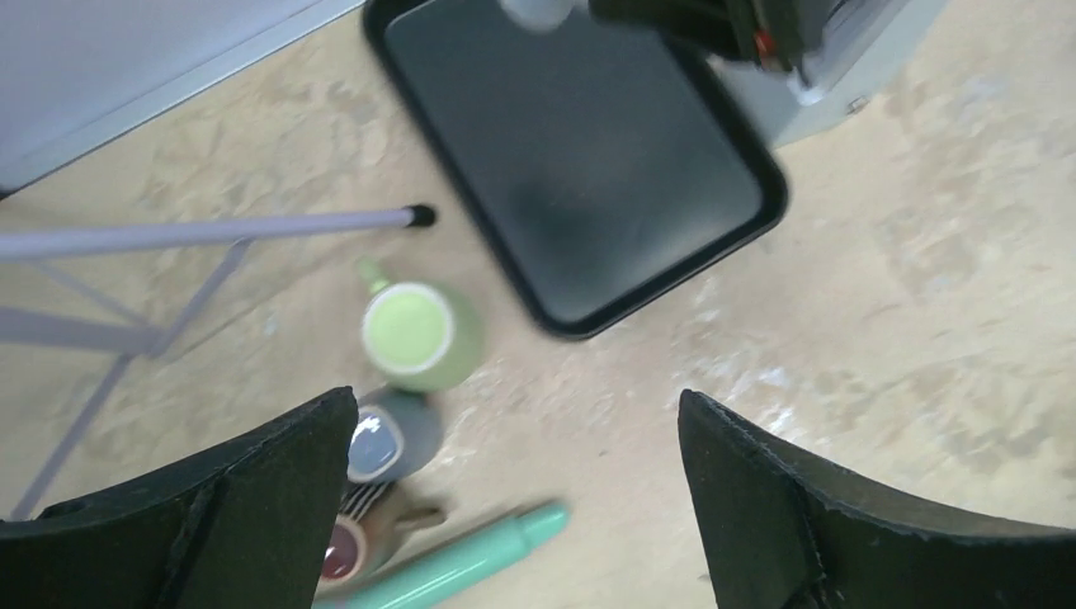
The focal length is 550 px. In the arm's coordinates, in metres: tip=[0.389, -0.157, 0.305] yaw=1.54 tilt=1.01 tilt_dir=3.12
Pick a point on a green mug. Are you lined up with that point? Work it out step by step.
Green mug: pixel (420, 320)
Where the gripper would land if it went straight down: (532, 402)
Offset right in the image ≈ -0.069 m
Offset up in the image ≈ 0.049 m
Image right, in the arm's axes = (cos(yaw), sin(yaw)) = (cos(1.54), sin(1.54)) = (0.031, 1.000)
Image up, in the arm's axes = (-sin(yaw), cos(yaw)) = (-1.000, 0.031)
Move = offset right × image right + offset up × image up = -0.069 × (0.031, 1.000) + 0.049 × (-1.000, 0.031) = (-0.051, -0.067) m
Target = tip + move = (0.389, -0.157) + (-0.051, -0.067) = (0.338, -0.224) m
Distance to move = √((-0.051)² + (-0.067)²) = 0.084 m
Lined up (within 0.02 m)? 0.084 ≥ 0.02, so no
